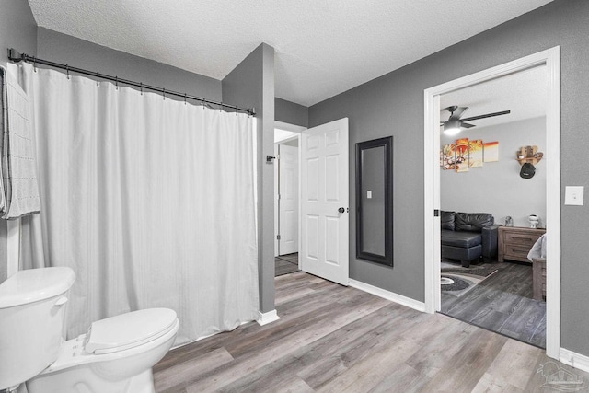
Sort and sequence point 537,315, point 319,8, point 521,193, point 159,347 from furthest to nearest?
1. point 521,193
2. point 537,315
3. point 319,8
4. point 159,347

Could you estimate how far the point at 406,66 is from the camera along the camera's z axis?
268 cm

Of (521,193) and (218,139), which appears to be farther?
(521,193)

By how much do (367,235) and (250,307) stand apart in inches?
64.1

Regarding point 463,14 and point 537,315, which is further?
point 537,315

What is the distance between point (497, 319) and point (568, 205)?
1.22 meters

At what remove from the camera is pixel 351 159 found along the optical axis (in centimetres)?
330

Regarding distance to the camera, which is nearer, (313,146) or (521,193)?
(313,146)

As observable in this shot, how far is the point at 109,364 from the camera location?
1.22 metres

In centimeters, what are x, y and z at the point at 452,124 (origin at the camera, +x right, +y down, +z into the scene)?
(231, -105, 373)

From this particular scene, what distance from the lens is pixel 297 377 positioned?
160cm

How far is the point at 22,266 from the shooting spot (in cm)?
145

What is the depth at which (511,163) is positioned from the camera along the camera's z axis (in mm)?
4688

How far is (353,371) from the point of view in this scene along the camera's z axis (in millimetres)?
1661

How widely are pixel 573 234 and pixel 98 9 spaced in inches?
145

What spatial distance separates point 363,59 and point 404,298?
98.7 inches

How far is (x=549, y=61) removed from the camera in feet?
5.82

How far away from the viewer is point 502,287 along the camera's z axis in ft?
10.3

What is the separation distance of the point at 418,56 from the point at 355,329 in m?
2.63

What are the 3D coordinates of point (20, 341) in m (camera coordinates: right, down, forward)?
(-1.10, 0.58, 1.02)

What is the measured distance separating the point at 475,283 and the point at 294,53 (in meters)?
3.49

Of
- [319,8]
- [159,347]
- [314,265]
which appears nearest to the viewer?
[159,347]

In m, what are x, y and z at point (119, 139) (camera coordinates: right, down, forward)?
(-1.21, -0.39, 1.76)
